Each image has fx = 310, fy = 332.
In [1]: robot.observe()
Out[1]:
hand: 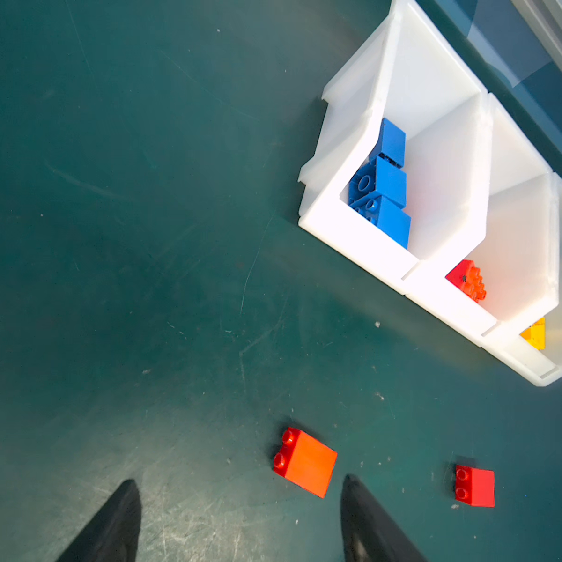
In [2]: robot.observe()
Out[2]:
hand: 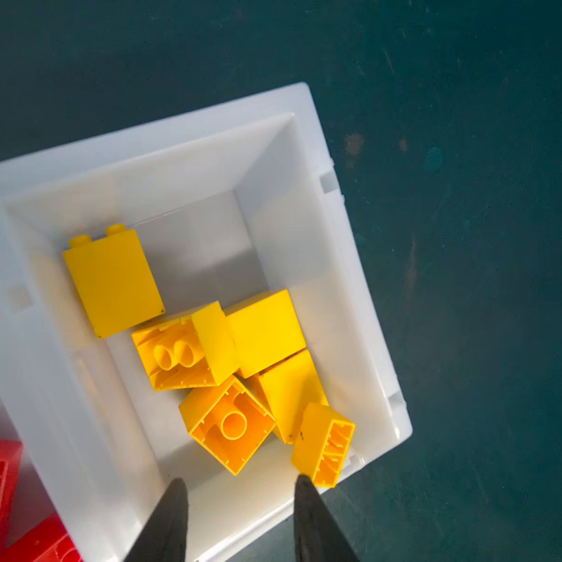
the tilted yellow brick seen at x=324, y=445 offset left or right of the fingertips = 0.04 m right
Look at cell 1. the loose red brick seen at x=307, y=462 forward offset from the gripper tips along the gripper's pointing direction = 0.09 m
